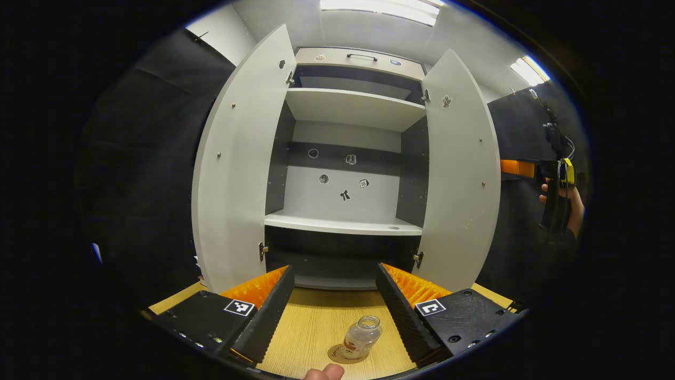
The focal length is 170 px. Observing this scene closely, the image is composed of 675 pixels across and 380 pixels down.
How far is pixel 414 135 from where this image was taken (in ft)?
1.812

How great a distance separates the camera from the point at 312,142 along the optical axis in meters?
0.671

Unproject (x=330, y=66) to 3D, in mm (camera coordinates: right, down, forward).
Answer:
(-23, -479, 432)

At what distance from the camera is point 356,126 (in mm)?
673

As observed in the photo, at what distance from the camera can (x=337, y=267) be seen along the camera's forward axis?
0.556m

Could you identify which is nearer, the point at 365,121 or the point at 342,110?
the point at 342,110

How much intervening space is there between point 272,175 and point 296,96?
29.7cm

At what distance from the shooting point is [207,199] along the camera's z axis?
0.174 meters

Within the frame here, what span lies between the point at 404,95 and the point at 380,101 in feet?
0.747

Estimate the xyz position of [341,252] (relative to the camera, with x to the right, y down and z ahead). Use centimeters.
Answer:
(1.7, 30.3, 68.4)

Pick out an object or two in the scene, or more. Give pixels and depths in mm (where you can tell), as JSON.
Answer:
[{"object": "cabinet", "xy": [347, 158], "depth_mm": 678}, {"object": "round coaster", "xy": [343, 354]}, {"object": "wooden table", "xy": [315, 322]}, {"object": "bottle", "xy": [362, 337]}]

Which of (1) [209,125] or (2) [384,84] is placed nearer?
(1) [209,125]

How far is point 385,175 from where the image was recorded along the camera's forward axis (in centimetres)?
69.1

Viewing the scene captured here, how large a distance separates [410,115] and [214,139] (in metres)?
0.574

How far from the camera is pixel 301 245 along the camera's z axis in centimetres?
67.3

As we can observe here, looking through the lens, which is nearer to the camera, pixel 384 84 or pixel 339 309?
pixel 339 309

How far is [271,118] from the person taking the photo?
0.363 meters

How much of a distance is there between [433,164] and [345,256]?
0.520 meters
